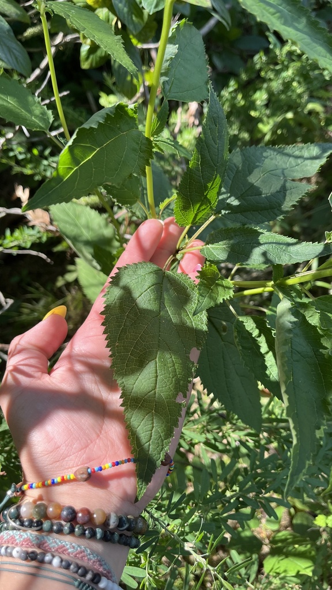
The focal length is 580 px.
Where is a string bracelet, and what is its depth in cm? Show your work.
Pixel: (73, 476)
Endpoints: (7, 493), (136, 459)
Apparent size = sqrt((136 - 7)^2 + (493 - 459)^2) = 133 px
Physical size: about 6.9 cm
Distance from the camera = focal length * physical size / apparent size = 580 * 6.9 / 133 = 30.1 cm
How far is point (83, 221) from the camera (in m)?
0.434
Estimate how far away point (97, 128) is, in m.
0.265
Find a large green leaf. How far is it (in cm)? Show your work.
Pixel: (152, 354)
Endpoints: (140, 494), (150, 263)
Apparent size = sqrt((150 - 140)^2 + (494 - 263)^2) = 231 px
Physical size: about 11.2 cm
Distance from the camera = focal length * physical size / apparent size = 580 * 11.2 / 231 = 28.1 cm
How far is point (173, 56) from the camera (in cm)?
31.9
